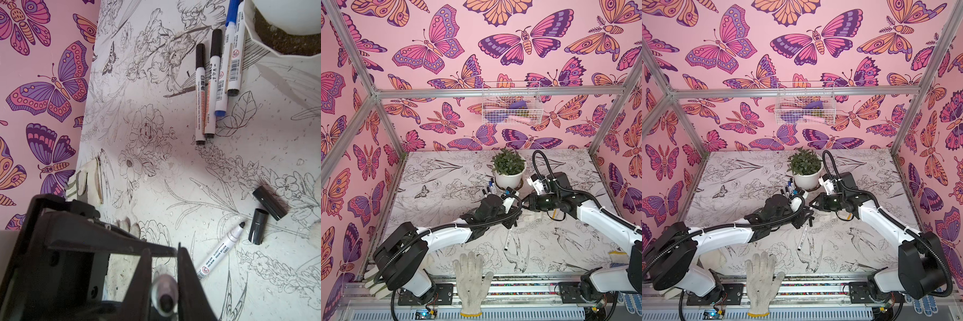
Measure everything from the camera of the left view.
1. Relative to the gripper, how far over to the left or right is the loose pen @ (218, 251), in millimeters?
Right: 70 mm
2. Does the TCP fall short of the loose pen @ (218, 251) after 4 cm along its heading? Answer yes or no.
Yes
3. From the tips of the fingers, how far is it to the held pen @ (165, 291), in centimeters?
Roughly 1.8 cm
